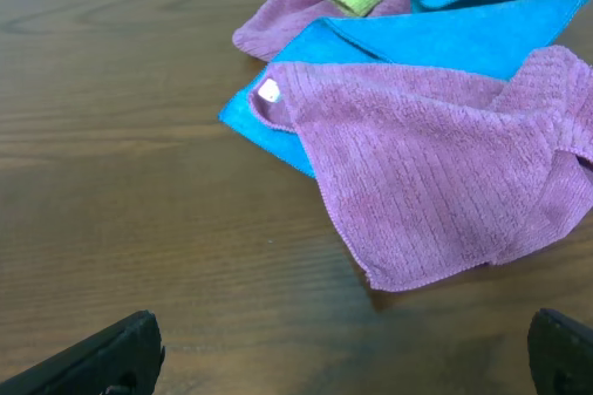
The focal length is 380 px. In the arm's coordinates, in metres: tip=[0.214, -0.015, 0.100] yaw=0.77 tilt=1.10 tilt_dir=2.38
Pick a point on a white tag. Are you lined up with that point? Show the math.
White tag: pixel (267, 96)
Where the gripper would land, going straight down: below the picture
Error right in the picture ≈ -0.062 m
Error up in the picture ≈ 0.215 m
Picture right, in the arm's axes = (cos(yaw), sin(yaw)) = (cos(0.77), sin(0.77)) = (0.718, 0.696)
Picture up, in the arm's axes = (-sin(yaw), cos(yaw)) = (-0.696, 0.718)
Move = error right × picture right + error up × picture up = -0.062 × (0.718, 0.696) + 0.215 × (-0.696, 0.718) = (-0.194, 0.111) m
Target = tip + move = (0.214, -0.015) + (-0.194, 0.111) = (0.020, 0.096) m
Distance to move = √((-0.194)² + 0.111²) = 0.224 m
Lined up (within 0.02 m)? 0.224 ≥ 0.02, so no
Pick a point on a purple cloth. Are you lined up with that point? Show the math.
Purple cloth: pixel (260, 31)
Where the gripper would land, going straight down: below the picture
Error right in the picture ≈ -0.086 m
Error up in the picture ≈ 0.332 m
Picture right, in the arm's axes = (cos(yaw), sin(yaw)) = (cos(0.77), sin(0.77)) = (0.718, 0.696)
Picture up, in the arm's axes = (-sin(yaw), cos(yaw)) = (-0.696, 0.718)
Move = error right × picture right + error up × picture up = -0.086 × (0.718, 0.696) + 0.332 × (-0.696, 0.718) = (-0.293, 0.179) m
Target = tip + move = (0.214, -0.015) + (-0.293, 0.179) = (-0.079, 0.164) m
Distance to move = √((-0.293)² + 0.179²) = 0.343 m
Lined up (within 0.02 m)? 0.343 ≥ 0.02, so no
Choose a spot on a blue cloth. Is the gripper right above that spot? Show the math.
Blue cloth: pixel (478, 39)
Where the gripper would land, going straight down: below the picture
Error right in the picture ≈ 0.106 m
Error up in the picture ≈ 0.257 m
Picture right, in the arm's axes = (cos(yaw), sin(yaw)) = (cos(0.77), sin(0.77)) = (0.718, 0.696)
Picture up, in the arm's axes = (-sin(yaw), cos(yaw)) = (-0.696, 0.718)
Move = error right × picture right + error up × picture up = 0.106 × (0.718, 0.696) + 0.257 × (-0.696, 0.718) = (-0.103, 0.258) m
Target = tip + move = (0.214, -0.015) + (-0.103, 0.258) = (0.111, 0.243) m
Distance to move = √((-0.103)² + 0.258²) = 0.278 m
Lined up (within 0.02 m)? 0.278 ≥ 0.02, so no
